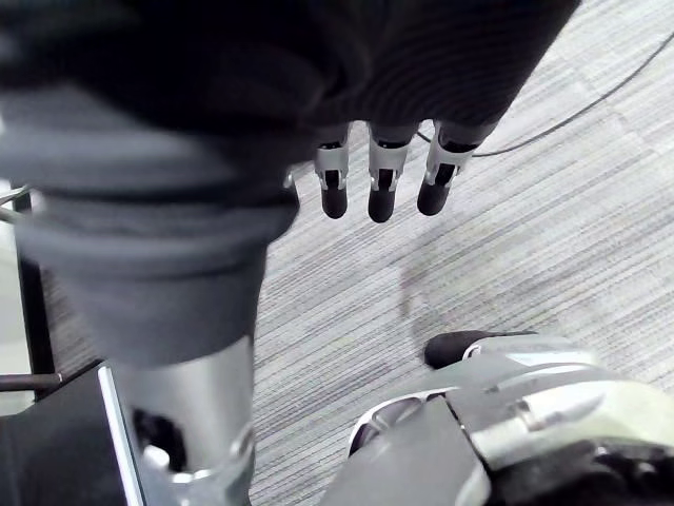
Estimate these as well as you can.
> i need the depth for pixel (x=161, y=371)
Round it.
about 7 cm
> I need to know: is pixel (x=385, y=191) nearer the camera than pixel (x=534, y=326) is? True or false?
true
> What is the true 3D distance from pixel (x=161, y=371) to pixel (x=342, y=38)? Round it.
about 7 cm
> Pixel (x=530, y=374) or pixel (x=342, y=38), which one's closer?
pixel (x=342, y=38)
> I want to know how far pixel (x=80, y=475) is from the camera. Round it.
about 52 cm
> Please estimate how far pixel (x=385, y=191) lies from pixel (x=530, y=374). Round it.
about 12 cm
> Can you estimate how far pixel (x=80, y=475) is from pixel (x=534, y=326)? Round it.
about 78 cm
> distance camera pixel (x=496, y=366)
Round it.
about 17 cm
